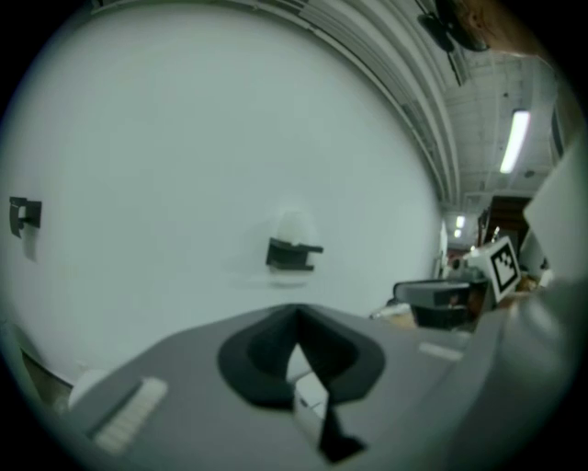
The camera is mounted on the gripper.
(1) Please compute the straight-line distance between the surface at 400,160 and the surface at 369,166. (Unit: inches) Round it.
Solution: About 23 in.
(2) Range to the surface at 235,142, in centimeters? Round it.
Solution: About 37 cm.
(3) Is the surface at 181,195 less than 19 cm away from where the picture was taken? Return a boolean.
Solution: False
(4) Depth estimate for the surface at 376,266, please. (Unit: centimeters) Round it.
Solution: About 83 cm.
